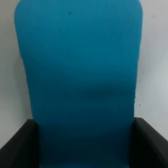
Q1. State how much farther from the camera point (91, 145) is than point (14, 149). Report lengths in centimeters. Answer in a sentence.
A1. Depth-wise, point (91, 145) exceeds point (14, 149) by 3.3cm.

Q2. What is the Euclidean distance between point (100, 60) and the eraser at (78, 80) (centimeters)? Answer in a sentence.
A2. Point (100, 60) and the eraser at (78, 80) are 1.4cm apart.

Q3. Work out how far the eraser at (78, 80) is from the camera's viewpoint. Report lengths in centimeters. Answer in a sentence.
A3. From where the picture was taken, the eraser at (78, 80) is about 10.9cm away.

Q4. Along the viewing direction, how far away is point (69, 125) (centimeters)? Answer in a sentence.
A4. In this image, the depth of point (69, 125) is roughly 11.7cm.

Q5. From where this photo was taken, how far away is point (67, 40) (centimeters)? Answer in a sentence.
A5. The estimated depth of point (67, 40) from the camera is 10.4cm.

Q6. How far back from the lens is point (100, 60) (centimeters)? Answer in a sentence.
A6. The z-distance from the camera to point (100, 60) is 10.6cm.

Q7. From this vantage point, how far off is point (105, 35) (centimeters)? Answer in a sentence.
A7. From the lens, point (105, 35) is about 10.3cm away.

